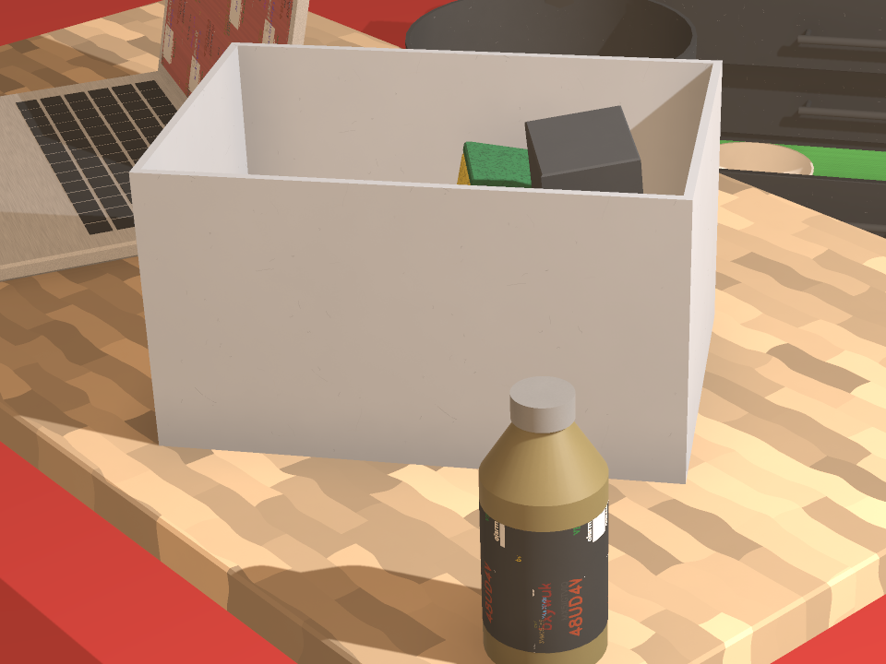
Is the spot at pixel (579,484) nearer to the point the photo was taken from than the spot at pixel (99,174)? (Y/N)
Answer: Y
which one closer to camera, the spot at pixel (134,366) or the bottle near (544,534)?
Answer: bottle near (544,534)
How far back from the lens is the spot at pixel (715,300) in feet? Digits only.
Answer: 4.4
